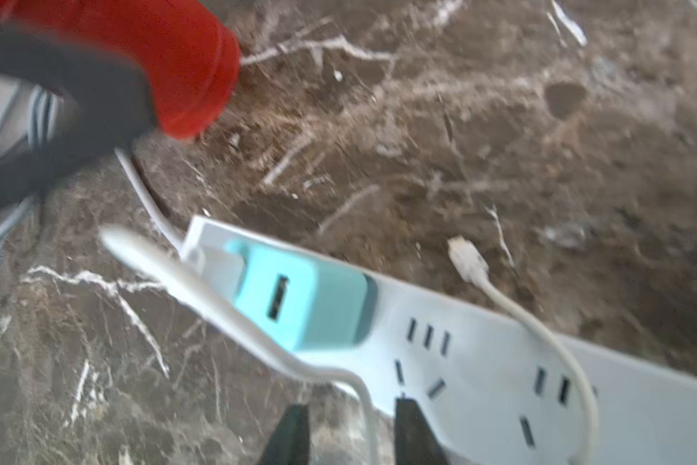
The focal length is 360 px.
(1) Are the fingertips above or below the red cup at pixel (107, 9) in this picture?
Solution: Below
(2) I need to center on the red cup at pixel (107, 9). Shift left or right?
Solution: Left
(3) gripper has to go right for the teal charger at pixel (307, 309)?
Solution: No
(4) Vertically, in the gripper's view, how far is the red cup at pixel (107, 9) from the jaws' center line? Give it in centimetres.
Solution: Up 9.5 cm
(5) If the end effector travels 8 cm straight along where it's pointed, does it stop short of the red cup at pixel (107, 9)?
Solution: Yes
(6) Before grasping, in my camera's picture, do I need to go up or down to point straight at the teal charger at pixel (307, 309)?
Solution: Up
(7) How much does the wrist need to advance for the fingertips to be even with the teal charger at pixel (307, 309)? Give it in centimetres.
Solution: 1.6 cm
